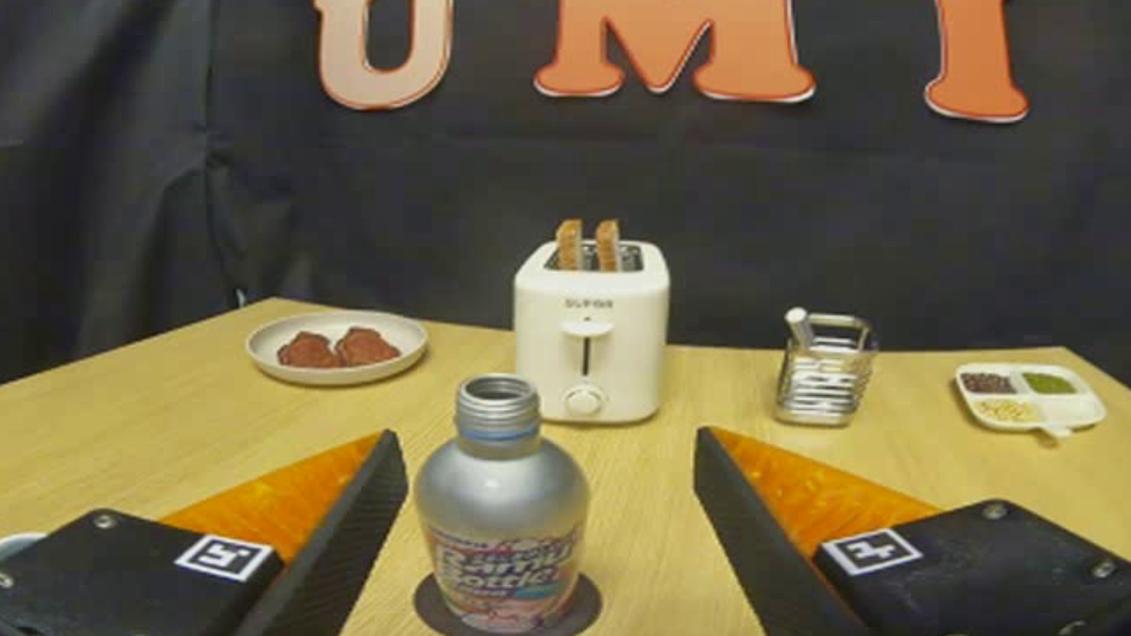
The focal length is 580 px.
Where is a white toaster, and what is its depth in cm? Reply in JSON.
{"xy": [591, 312], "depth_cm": 47.5}
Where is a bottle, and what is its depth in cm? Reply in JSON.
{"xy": [495, 485], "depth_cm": 20.2}
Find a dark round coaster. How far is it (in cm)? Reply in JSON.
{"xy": [582, 608], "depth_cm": 26.7}
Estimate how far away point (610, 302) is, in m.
0.472
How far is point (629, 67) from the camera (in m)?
0.761
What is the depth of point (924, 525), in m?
0.070
